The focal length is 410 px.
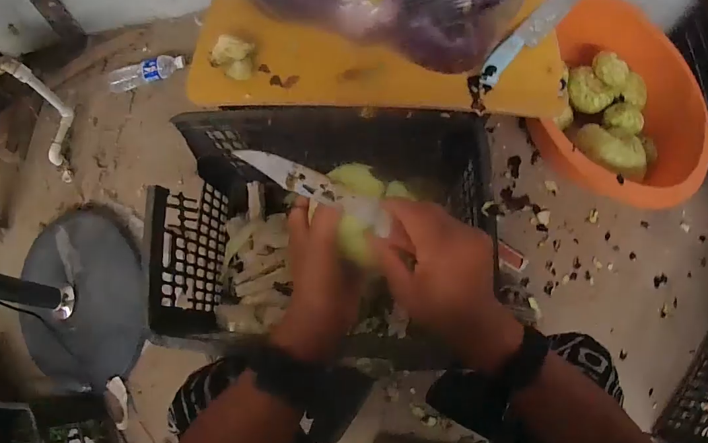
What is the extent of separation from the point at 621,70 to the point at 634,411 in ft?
2.550

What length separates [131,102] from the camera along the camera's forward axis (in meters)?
0.882

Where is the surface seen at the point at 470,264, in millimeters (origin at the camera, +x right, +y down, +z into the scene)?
(80, 30, 272)

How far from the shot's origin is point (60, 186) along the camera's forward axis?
84.6 centimetres

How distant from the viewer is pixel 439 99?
0.537 metres

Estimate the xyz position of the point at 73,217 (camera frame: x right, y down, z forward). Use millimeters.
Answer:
(-670, -6, 801)

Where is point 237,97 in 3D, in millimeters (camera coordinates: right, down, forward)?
(-174, -182, 565)

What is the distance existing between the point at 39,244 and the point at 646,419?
1.466 meters

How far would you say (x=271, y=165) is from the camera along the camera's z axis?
0.260 m

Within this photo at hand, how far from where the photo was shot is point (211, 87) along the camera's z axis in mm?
566

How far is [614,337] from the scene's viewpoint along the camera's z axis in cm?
72.0

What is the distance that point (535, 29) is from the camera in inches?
22.23

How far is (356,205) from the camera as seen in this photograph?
0.292 m

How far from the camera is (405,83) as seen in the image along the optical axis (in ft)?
1.767
